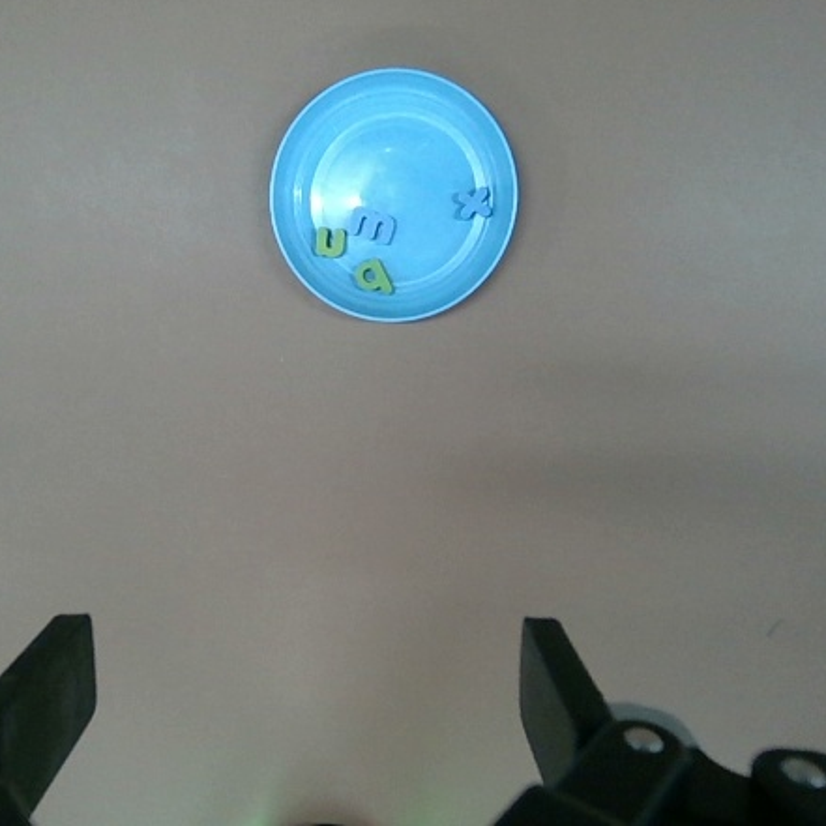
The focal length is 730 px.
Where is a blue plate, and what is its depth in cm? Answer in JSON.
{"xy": [392, 135], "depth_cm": 59.3}
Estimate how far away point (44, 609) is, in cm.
69.2
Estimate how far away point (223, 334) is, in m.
0.635
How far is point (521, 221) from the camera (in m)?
0.601
